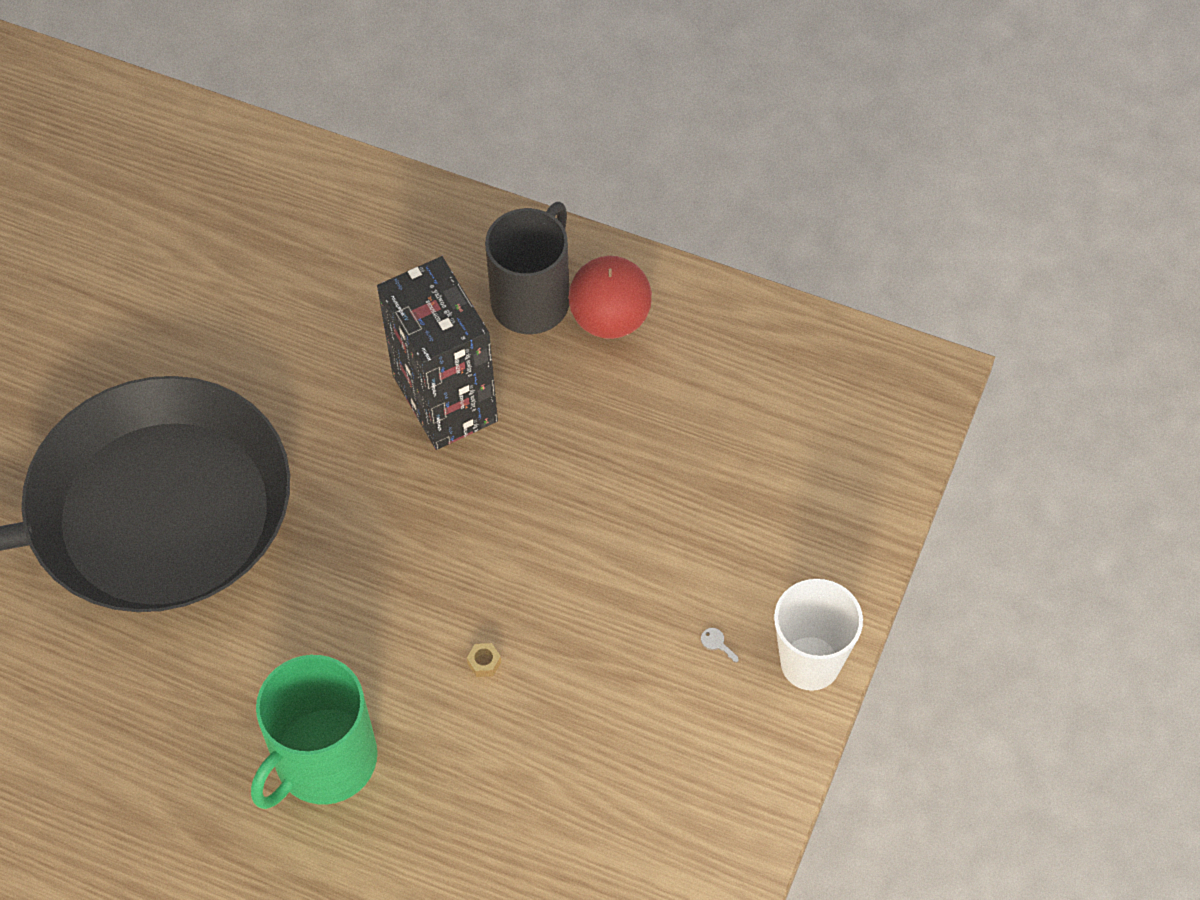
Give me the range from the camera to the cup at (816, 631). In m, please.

1.94m

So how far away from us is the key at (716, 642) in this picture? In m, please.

1.95m

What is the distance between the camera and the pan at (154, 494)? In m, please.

2.03m

